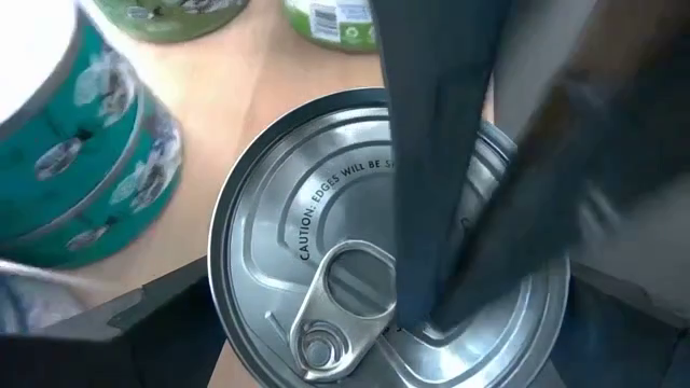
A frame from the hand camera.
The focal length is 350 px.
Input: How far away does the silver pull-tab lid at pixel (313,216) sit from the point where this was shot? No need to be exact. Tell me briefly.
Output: 9 centimeters.
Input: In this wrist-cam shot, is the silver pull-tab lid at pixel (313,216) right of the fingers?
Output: no
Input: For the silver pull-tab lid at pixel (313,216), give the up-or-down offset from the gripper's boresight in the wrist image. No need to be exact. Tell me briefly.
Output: Move 2 centimeters up.
